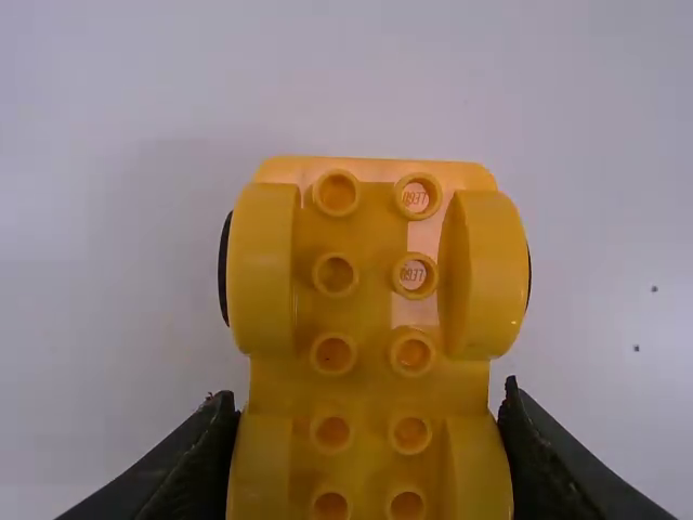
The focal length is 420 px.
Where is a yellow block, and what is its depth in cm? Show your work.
Position in the image: (379, 273)
Edge pixels: (235, 338), (513, 338)
Size in the image = 513 - 235 = 278 px
Actual size ≈ 5.0 cm
Distance = focal length * actual size / size in the image = 420 * 5.0 / 278 = 7.6 cm
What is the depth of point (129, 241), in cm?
13.2
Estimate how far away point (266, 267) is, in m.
0.07
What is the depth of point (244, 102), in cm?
13.1
